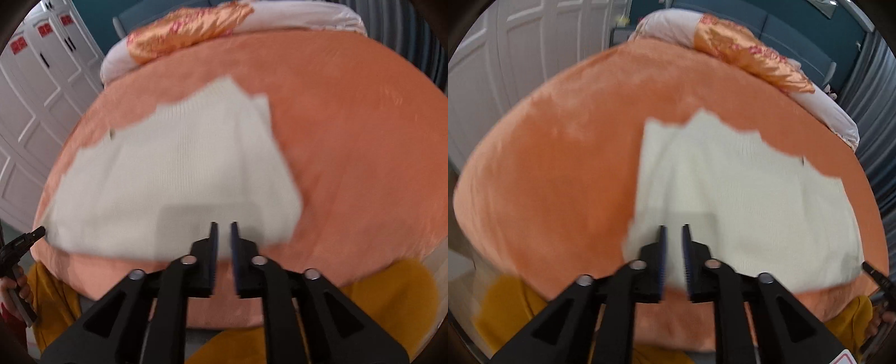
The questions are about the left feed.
the point at (309,156) vs the point at (345,239) nearer:
the point at (345,239)
est. distance the garment at (173,173) to the point at (345,239):
0.200 m
dist the point at (147,200) to the point at (309,156):
0.199 m
additional distance the point at (189,133) beyond the point at (329,217):
0.076 m
distance from camera to the garment at (173,173):
0.196 m
camera-to-point at (150,228) distance:
0.174 m
